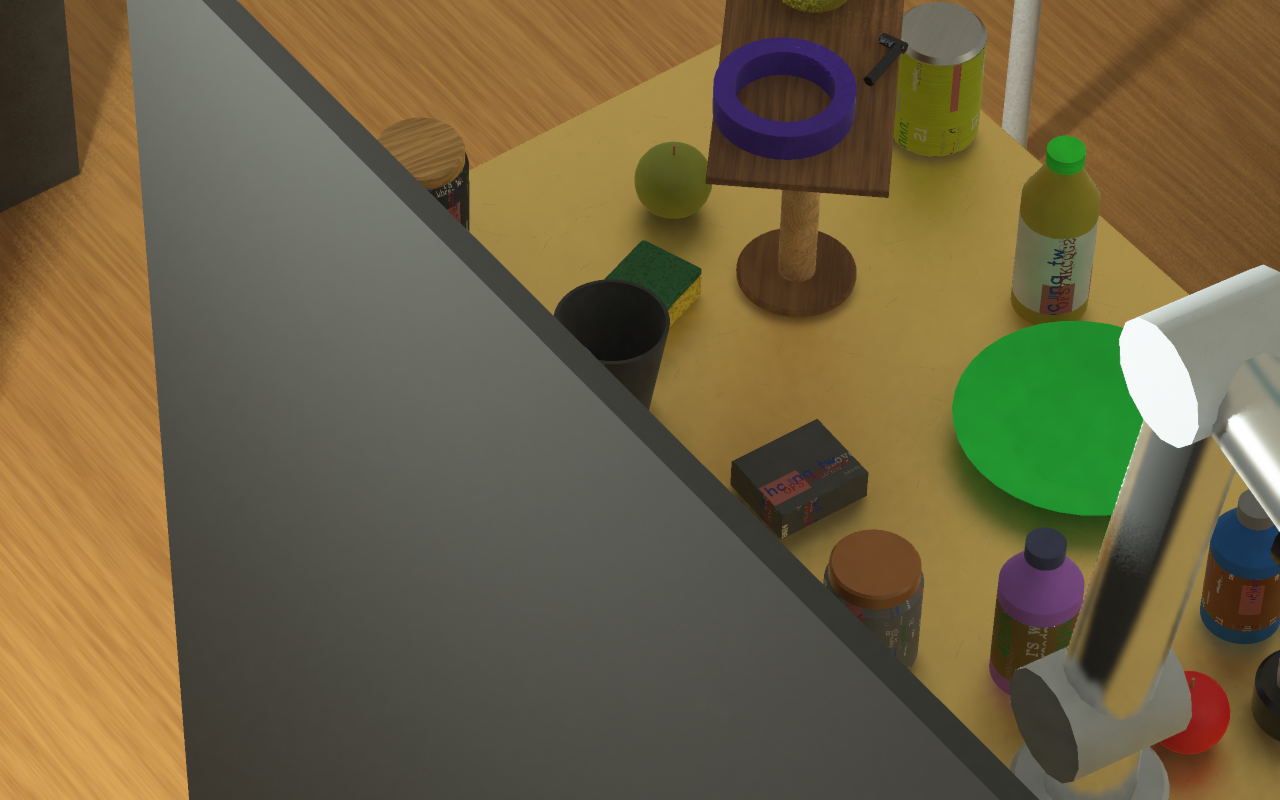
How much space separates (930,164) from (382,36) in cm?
141.2

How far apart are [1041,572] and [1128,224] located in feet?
5.35

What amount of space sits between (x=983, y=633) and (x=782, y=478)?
7.76 inches

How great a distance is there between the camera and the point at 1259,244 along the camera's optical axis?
5135 millimetres

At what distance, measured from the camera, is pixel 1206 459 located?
10.405 feet

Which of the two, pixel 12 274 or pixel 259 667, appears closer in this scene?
pixel 259 667

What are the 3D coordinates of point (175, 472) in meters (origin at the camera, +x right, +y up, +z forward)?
(-0.375, -0.059, 4.001)

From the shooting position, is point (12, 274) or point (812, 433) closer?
point (812, 433)

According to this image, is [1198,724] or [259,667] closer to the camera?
[1198,724]

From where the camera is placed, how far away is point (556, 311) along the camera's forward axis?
148.70 inches

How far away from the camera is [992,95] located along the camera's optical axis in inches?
207.82

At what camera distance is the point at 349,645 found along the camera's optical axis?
3.85 m

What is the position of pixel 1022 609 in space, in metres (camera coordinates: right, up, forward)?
(0.276, -0.151, 3.574)

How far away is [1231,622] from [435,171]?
2.326 feet

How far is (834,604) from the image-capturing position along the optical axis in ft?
10.35

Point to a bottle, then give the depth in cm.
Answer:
(1034, 605), 357.1 cm

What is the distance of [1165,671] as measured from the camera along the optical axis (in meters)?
3.46

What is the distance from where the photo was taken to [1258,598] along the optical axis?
3647 millimetres
